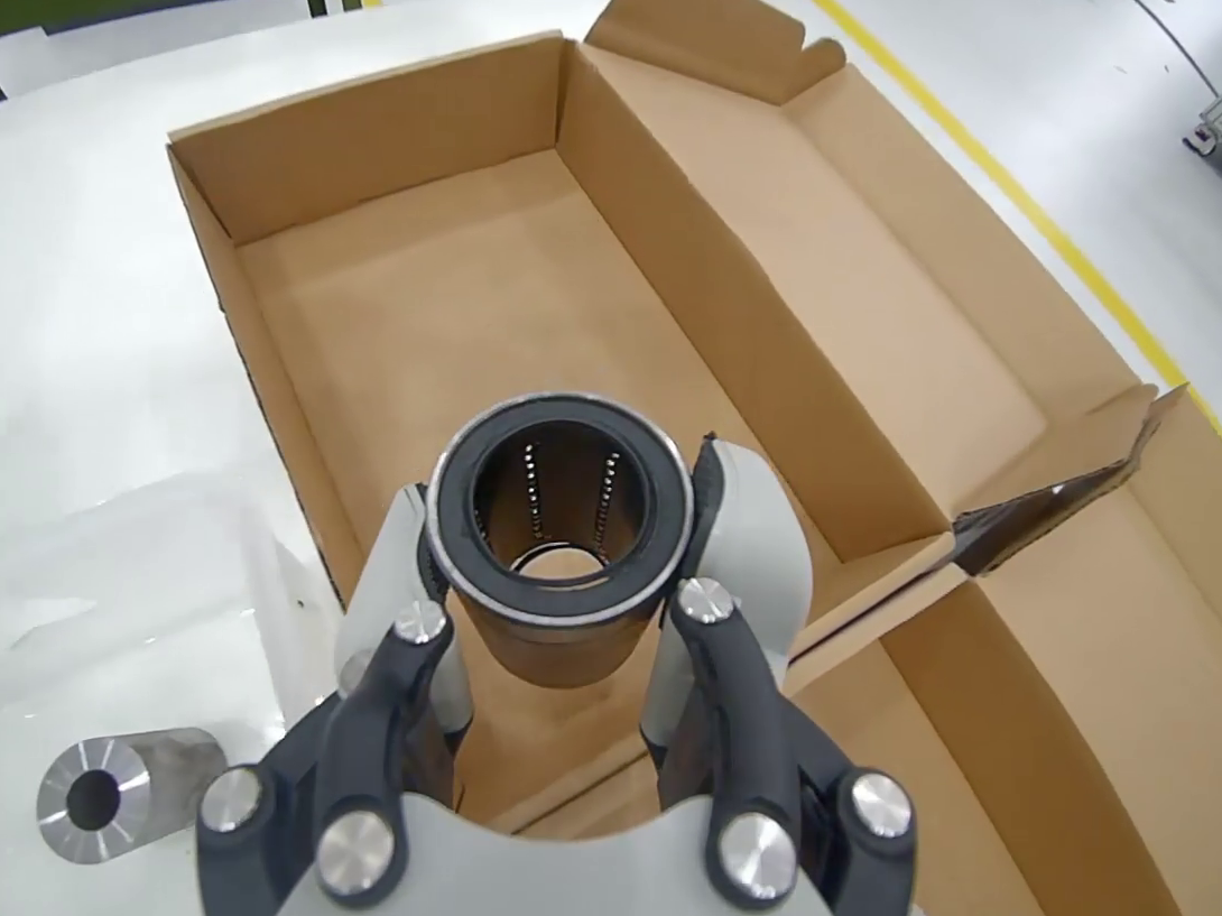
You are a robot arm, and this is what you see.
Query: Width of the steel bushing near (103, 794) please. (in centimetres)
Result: About 3.7 cm.
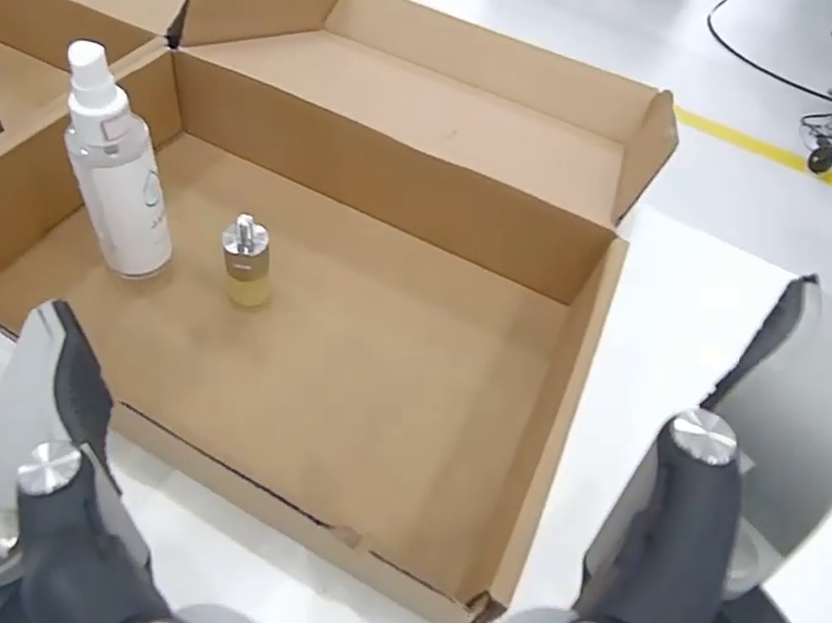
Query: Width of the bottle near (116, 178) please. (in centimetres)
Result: About 4.1 cm.
